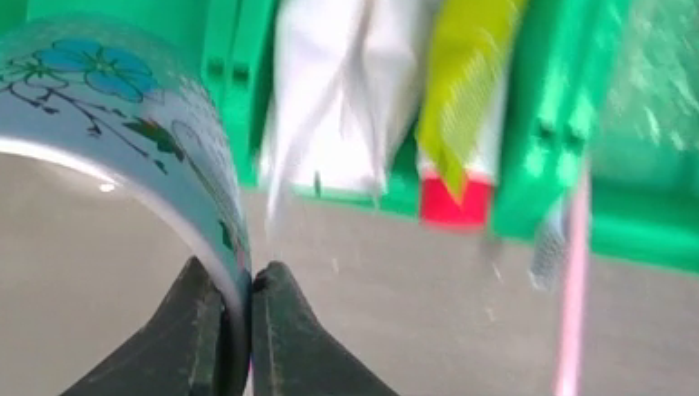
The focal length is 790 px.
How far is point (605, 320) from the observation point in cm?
39.7

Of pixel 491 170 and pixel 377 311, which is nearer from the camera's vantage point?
pixel 491 170

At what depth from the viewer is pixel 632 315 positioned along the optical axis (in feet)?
1.300

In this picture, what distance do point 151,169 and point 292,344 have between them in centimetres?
3.7

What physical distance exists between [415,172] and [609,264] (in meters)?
0.125

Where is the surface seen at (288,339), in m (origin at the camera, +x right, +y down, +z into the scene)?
(-0.008, 0.018, 0.098)

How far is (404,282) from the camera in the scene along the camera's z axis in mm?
393

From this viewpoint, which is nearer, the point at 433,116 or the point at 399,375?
the point at 433,116

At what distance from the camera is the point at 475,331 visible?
15.76 inches

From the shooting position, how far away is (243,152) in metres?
0.300

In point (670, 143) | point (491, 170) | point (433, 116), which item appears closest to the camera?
point (433, 116)

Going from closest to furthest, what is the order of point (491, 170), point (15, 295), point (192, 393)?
point (192, 393)
point (15, 295)
point (491, 170)

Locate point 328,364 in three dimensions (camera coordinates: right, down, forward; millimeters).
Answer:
(-3, 19, 91)

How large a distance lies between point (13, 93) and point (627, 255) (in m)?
0.284

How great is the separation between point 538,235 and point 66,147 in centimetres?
24.9

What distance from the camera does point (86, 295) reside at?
172mm

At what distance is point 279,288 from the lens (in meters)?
0.120

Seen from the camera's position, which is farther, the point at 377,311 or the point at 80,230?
the point at 377,311

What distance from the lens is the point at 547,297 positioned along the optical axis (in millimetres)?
394

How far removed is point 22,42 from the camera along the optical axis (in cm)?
14.6

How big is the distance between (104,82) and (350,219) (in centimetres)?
25.8

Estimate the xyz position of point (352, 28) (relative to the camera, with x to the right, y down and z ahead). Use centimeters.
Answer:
(0.0, -6.2, 28.7)

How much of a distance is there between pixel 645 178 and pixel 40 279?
0.931 ft
